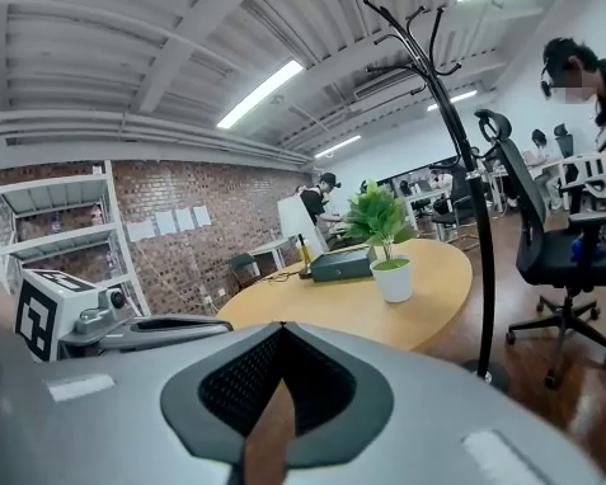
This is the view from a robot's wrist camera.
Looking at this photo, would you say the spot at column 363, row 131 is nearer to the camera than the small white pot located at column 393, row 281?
nope

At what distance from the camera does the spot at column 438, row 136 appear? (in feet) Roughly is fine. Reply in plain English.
The depth is 13 feet.

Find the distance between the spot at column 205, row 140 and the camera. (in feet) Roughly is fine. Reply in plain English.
8 feet.

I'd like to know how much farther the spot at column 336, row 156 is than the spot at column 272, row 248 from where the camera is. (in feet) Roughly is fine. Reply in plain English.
About 7 feet.

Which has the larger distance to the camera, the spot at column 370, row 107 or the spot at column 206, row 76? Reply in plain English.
the spot at column 370, row 107

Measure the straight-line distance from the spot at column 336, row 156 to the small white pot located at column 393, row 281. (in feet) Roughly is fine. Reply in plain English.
I'd say 17 feet.

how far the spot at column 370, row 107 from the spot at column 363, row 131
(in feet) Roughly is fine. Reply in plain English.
~5 feet

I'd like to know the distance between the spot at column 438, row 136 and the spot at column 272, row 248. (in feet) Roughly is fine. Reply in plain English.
Around 16 feet.

